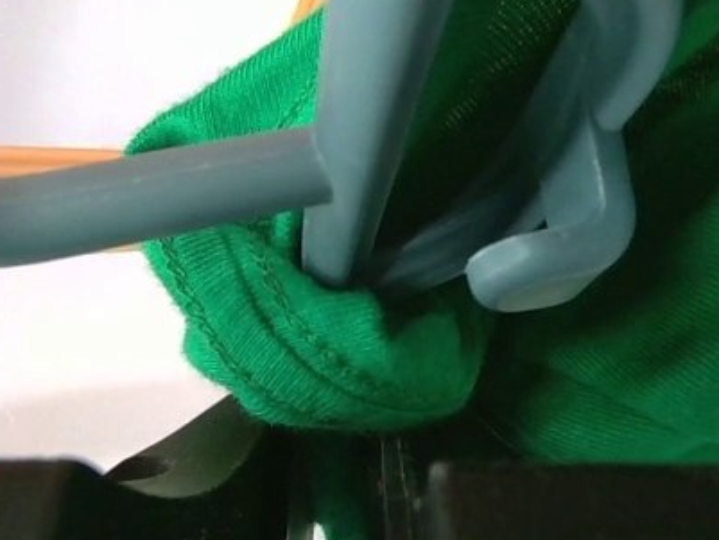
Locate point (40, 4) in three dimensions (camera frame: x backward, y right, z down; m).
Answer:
(-0.468, -0.213, -0.178)

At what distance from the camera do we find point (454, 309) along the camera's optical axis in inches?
3.87

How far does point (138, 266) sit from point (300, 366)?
1.694ft

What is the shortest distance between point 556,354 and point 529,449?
0.017 metres

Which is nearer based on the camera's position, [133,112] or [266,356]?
[266,356]

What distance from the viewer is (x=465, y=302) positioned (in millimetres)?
100

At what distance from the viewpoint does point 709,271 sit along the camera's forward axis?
96 mm

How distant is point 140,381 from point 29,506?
493 millimetres

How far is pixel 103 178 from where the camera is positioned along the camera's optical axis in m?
0.069

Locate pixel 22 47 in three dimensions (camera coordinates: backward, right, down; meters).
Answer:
(-0.489, -0.235, -0.155)

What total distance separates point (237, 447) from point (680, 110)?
2.85 inches

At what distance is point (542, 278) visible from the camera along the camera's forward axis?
83 millimetres

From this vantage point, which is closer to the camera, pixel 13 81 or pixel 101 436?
pixel 101 436

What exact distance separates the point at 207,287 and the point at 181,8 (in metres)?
0.486

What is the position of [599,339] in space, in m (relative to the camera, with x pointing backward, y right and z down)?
(-0.104, 0.036, 0.010)

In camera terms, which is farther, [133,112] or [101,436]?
[133,112]

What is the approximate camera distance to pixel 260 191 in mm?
70

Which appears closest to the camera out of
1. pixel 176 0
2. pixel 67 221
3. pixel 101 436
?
pixel 67 221

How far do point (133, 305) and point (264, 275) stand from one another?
1.602 feet

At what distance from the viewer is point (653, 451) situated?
0.347 ft

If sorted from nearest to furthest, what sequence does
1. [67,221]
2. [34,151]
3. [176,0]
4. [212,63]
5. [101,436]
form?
1. [67,221]
2. [34,151]
3. [101,436]
4. [176,0]
5. [212,63]

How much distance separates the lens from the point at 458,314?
0.099 m

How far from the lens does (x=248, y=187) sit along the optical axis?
0.069 m
